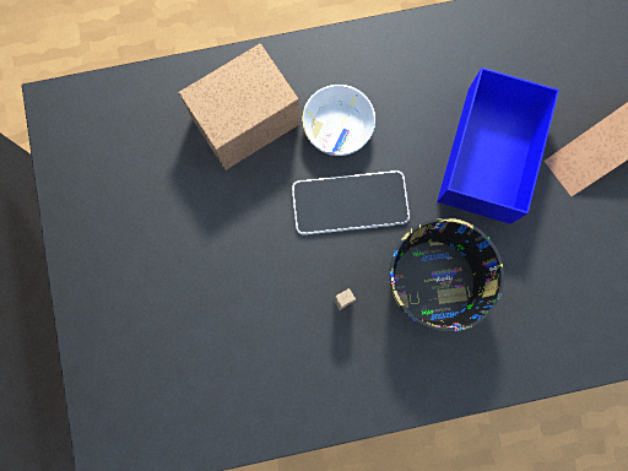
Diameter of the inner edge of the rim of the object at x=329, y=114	9.1 cm
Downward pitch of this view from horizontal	80 deg
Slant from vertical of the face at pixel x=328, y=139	90 deg
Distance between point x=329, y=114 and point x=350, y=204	12.8 cm
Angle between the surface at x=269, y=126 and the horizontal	90 deg
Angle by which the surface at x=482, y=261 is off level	81 deg
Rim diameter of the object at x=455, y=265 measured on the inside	12.6 cm
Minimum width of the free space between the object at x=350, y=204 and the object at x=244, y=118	6.6 cm
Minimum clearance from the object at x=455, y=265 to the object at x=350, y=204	2.8 cm
